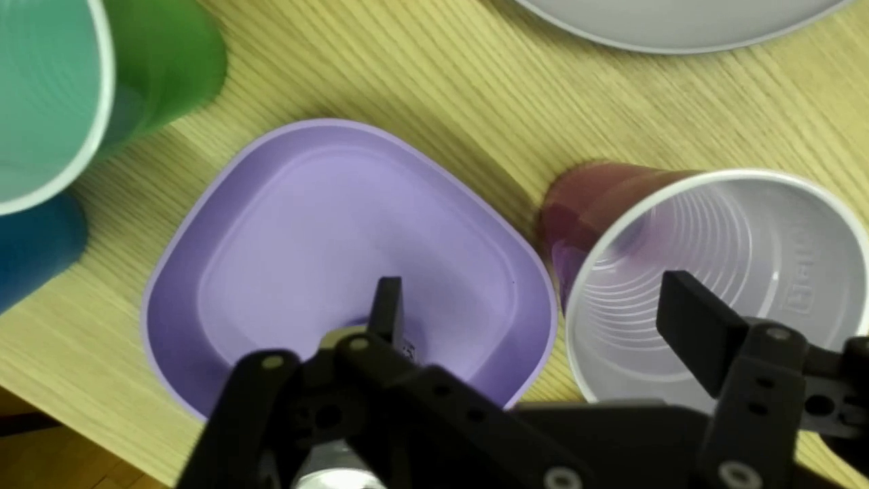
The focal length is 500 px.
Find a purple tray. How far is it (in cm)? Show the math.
Pixel: (330, 211)
Edge pixels: (154, 271), (538, 258)
Apparent size = √((538 - 154)² + (271 - 258)²) = 384 px
Physical size ≈ 18.1 cm
Depth = focal length · physical size / apparent size = 500 · 18.1 / 384 = 23.6 cm
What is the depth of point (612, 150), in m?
0.251
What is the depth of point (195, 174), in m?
0.252
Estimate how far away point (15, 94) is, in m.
0.181
